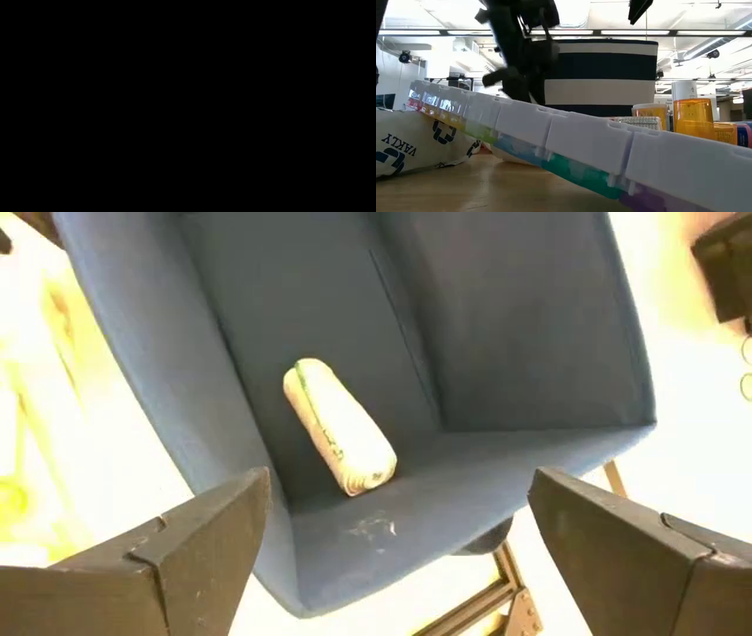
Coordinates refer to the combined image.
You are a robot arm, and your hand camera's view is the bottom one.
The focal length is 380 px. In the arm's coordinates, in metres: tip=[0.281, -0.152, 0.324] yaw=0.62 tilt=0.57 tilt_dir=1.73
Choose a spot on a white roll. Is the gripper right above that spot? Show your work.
White roll: at (338, 430)
Spot straight below the gripper: (300, 482)
Gap right in the picture ≈ 0.020 m
Gap up in the picture ≈ 0.043 m
Picture right, in the arm's axes = (cos(yaw), sin(yaw)) = (cos(0.62), sin(0.62)) = (0.814, 0.581)
Picture up, in the arm's axes = (-sin(yaw), cos(yaw)) = (-0.581, 0.814)
Move = gap right × picture right + gap up × picture up = 0.020 × (0.814, 0.581) + 0.043 × (-0.581, 0.814) = (-0.009, 0.047) m
New position = tip + move = (0.281, -0.152) + (-0.009, 0.047) = (0.272, -0.105) m
Length of the move = √((-0.009)² + 0.047²) = 0.048 m
Lined up (within 0.02 m)? 0.048 ≥ 0.02, so no
